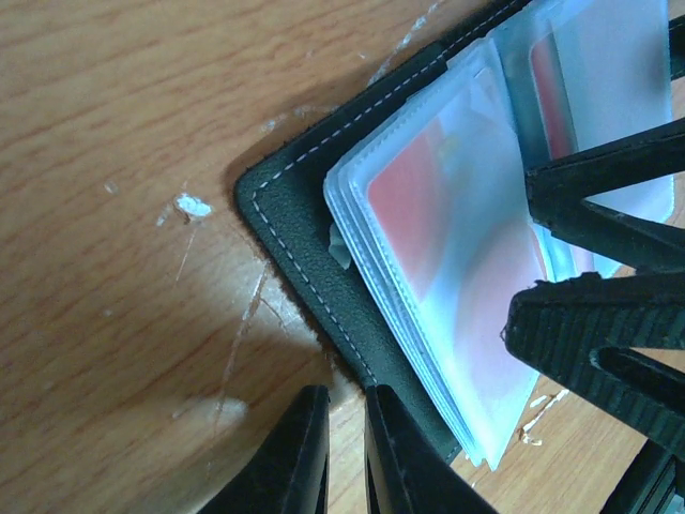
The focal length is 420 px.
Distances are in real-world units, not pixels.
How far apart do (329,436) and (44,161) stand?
8.1 centimetres

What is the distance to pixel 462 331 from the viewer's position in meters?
0.097

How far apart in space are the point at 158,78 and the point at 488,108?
0.071m

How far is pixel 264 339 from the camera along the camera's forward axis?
0.086m

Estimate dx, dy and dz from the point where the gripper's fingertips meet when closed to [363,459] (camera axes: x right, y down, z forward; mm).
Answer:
(5, 18, 15)

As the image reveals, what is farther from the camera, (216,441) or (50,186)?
(216,441)

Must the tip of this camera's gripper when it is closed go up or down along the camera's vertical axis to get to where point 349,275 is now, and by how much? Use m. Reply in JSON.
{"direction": "up", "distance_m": 0.031}

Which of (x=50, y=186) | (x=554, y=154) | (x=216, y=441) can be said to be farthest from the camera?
(x=554, y=154)

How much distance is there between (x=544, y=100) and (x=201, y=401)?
0.107 meters

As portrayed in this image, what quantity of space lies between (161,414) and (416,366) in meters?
0.053

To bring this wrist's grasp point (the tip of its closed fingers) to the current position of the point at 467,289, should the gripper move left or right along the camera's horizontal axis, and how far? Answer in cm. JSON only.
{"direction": "right", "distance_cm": 2.8}

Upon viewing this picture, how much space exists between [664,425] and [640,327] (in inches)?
0.85

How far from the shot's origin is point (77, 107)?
0.061 metres

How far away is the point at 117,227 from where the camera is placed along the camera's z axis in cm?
6.7

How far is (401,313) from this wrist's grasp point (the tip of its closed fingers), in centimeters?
2.9

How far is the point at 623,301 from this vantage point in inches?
2.56

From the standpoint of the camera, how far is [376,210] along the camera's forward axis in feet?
0.240

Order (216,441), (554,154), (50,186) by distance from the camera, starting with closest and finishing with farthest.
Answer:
(50,186), (216,441), (554,154)

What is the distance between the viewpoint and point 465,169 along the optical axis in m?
0.092

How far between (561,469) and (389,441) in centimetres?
16.0

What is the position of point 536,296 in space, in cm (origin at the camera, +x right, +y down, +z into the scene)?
(3.5, 0.7, 7.4)

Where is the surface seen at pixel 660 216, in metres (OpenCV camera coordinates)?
(0.116, -0.015, 0.149)

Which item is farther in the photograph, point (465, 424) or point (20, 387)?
point (465, 424)

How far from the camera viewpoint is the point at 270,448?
65mm

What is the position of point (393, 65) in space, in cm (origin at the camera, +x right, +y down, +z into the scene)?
(1.2, -4.2, 9.1)

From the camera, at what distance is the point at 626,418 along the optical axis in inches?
2.95

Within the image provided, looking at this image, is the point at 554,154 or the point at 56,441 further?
the point at 554,154
